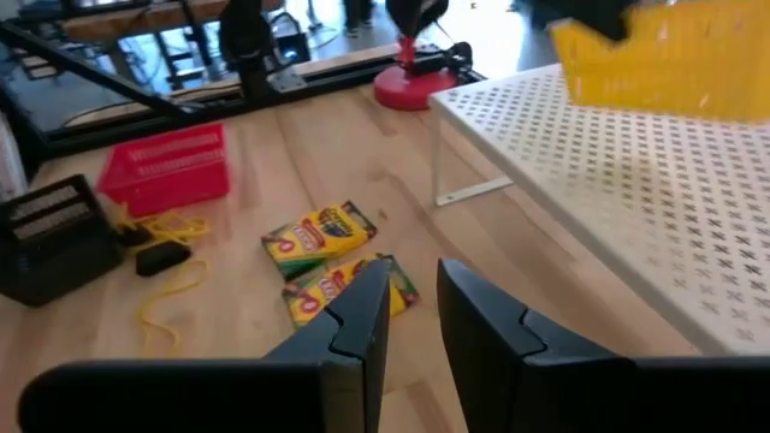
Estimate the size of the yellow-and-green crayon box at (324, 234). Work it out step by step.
Physical span ≈ 11.1 cm
Edges: (273, 260), (363, 215)
Apparent span = √((363 − 273)² + (260 − 215)²) = 101 px
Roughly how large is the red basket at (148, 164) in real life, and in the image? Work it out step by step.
Physical span ≈ 14.7 cm
Edges: (98, 186), (225, 159)
Apparent span = √((225 − 98)² + (186 − 159)²) = 130 px
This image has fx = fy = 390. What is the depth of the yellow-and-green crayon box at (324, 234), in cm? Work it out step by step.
Distance from the camera = focal length × physical span / apparent span = 390 × 11.1 / 101 = 42.9 cm
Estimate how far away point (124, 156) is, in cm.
52.6
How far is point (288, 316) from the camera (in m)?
0.36
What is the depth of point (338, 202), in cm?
48.4
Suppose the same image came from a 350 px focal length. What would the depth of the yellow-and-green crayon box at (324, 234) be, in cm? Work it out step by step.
Distance from the camera = focal length × physical span / apparent span = 350 × 11.1 / 101 = 38.5 cm
